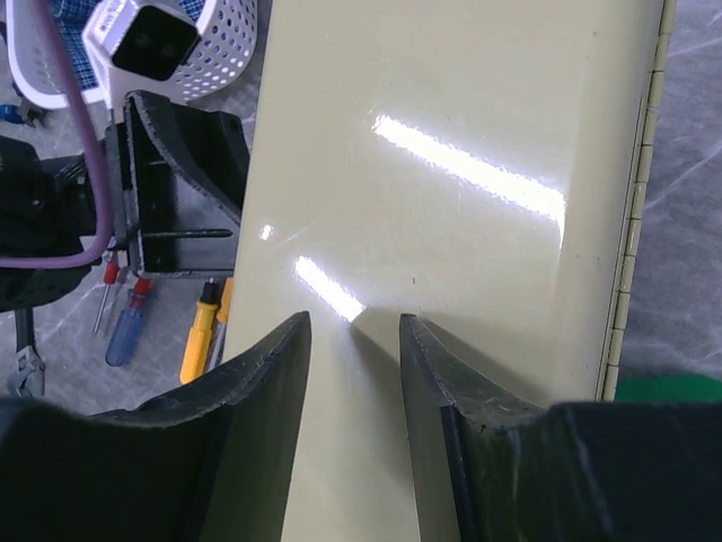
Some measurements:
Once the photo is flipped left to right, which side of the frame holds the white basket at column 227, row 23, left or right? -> Right
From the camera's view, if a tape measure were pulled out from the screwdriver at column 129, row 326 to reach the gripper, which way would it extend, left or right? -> Right
